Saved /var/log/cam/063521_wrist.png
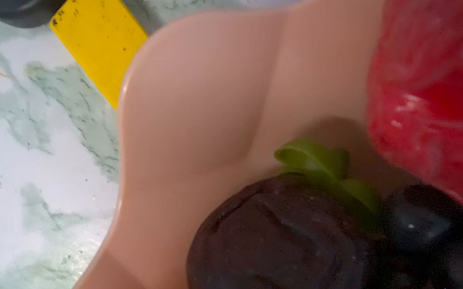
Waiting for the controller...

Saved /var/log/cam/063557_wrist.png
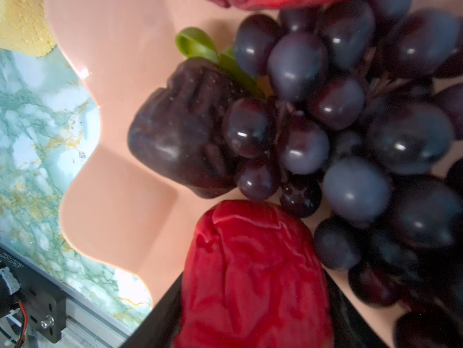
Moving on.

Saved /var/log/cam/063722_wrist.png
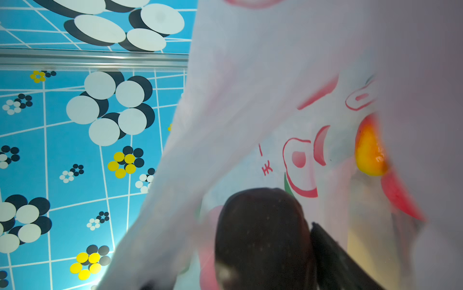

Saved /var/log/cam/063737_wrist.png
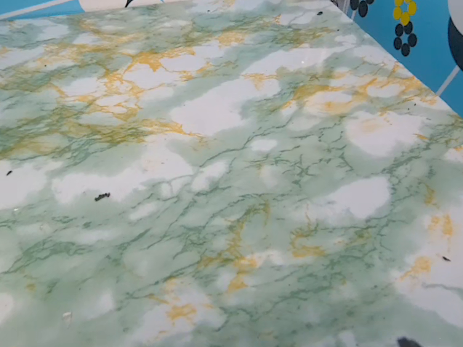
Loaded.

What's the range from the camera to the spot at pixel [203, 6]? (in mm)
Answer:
407
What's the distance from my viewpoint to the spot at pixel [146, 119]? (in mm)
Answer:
282
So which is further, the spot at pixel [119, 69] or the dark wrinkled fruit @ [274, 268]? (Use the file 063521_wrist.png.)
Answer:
spot at pixel [119, 69]
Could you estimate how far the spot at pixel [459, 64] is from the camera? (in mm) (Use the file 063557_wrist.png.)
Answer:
53
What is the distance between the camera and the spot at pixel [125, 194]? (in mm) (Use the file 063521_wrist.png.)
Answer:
113
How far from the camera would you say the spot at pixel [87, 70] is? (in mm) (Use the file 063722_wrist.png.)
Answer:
470
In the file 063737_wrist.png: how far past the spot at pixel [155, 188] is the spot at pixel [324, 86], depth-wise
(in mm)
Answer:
77
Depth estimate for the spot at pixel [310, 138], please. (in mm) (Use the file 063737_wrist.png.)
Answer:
277
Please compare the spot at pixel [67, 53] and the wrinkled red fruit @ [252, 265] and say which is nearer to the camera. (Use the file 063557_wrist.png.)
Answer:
wrinkled red fruit @ [252, 265]
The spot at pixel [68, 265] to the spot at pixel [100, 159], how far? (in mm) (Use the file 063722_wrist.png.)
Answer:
284
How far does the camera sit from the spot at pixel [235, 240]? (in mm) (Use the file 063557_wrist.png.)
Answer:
76
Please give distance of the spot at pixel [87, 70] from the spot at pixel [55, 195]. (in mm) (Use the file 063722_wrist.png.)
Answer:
341
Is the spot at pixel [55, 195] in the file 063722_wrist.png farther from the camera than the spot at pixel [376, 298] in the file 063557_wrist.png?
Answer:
Yes.
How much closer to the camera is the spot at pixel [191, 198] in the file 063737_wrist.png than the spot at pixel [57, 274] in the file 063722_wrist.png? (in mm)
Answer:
212
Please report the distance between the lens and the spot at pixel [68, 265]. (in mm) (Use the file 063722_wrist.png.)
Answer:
455
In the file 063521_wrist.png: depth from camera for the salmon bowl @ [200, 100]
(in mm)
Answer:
112
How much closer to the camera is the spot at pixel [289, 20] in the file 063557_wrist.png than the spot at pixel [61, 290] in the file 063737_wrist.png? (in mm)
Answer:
135
